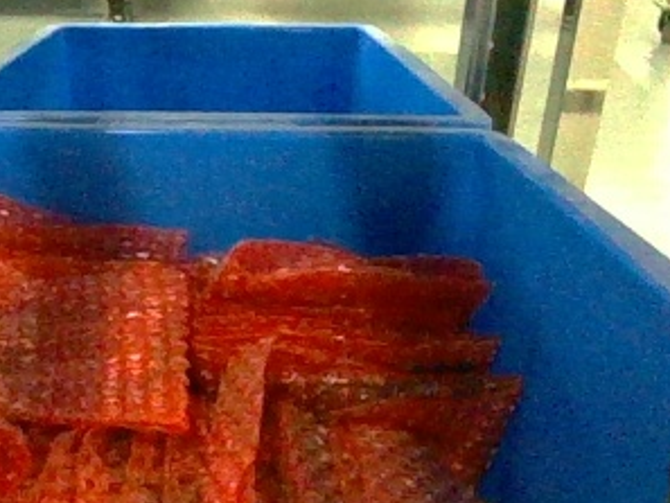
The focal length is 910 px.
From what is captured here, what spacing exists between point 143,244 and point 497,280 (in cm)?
18.8

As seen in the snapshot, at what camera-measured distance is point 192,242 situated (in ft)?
1.754

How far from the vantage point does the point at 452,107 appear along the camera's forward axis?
0.617 metres

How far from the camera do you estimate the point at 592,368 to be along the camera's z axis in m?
0.365

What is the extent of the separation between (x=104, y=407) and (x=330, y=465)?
0.097 meters

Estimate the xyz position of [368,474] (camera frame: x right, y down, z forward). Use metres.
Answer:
(0.013, 0.093, 0.379)

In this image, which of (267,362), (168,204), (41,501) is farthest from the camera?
(168,204)

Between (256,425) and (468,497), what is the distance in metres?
0.102

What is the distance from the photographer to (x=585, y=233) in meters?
0.383

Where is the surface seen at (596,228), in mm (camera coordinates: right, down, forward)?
(103, -9, 379)

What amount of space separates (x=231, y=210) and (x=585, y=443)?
25.3 cm

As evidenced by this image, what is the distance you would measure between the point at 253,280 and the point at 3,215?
0.147 metres

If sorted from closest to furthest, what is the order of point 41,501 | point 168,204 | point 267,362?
point 41,501, point 267,362, point 168,204

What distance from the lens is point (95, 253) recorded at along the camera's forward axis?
476mm

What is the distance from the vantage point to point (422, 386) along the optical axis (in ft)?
1.424

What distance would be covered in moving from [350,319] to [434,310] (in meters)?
0.042

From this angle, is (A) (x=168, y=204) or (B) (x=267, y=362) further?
(A) (x=168, y=204)

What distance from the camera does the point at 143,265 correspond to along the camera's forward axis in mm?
460

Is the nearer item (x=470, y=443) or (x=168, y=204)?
(x=470, y=443)

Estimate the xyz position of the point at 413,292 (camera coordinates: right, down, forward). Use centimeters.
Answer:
(3.7, 2.0, 45.5)

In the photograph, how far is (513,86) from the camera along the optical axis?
0.844 m

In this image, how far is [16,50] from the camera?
0.776 meters
